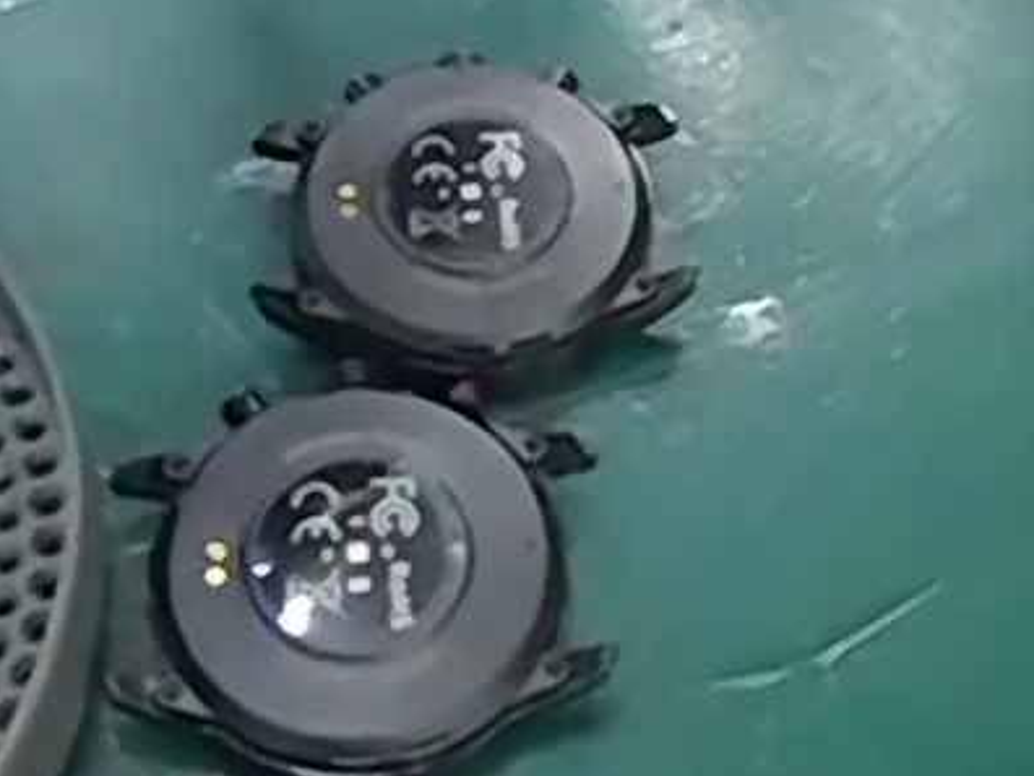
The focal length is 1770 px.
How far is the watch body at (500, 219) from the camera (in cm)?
22.1
